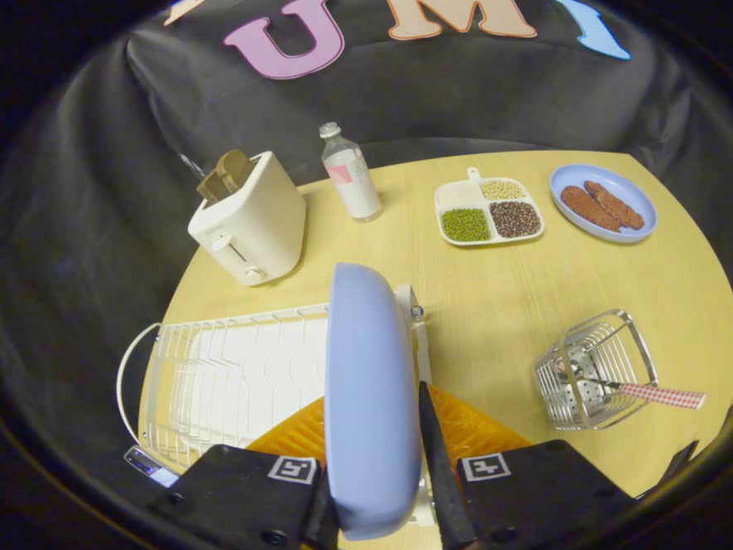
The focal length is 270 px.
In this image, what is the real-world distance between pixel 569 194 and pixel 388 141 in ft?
1.61

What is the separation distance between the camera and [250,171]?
41.9 centimetres

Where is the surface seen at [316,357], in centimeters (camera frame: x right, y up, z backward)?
(-6.4, -11.7, -32.2)

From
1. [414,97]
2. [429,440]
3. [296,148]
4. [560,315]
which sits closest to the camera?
[429,440]

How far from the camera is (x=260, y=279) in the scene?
1.368 ft

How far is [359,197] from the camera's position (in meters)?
0.43

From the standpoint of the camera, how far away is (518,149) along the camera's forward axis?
0.57 m

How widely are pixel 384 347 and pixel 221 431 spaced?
378 millimetres

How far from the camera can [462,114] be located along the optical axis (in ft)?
1.77

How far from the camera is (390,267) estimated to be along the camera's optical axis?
384 millimetres

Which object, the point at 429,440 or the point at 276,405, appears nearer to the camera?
the point at 429,440

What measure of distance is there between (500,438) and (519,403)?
201 mm

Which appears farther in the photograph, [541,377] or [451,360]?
[451,360]

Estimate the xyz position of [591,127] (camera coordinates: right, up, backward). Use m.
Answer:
(0.551, 0.444, -0.402)

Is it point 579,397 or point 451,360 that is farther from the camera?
point 451,360

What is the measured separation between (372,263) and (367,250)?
33 millimetres

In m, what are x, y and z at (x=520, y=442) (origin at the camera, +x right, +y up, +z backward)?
(0.053, -0.068, -0.067)

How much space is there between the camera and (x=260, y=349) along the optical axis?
0.35 metres

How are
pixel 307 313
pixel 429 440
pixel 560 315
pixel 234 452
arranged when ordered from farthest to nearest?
pixel 307 313
pixel 560 315
pixel 429 440
pixel 234 452

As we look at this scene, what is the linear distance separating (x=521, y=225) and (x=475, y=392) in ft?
0.87

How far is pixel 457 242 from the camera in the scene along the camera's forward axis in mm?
350

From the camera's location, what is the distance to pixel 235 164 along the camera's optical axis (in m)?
0.40

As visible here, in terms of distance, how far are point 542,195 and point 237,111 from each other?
775 mm
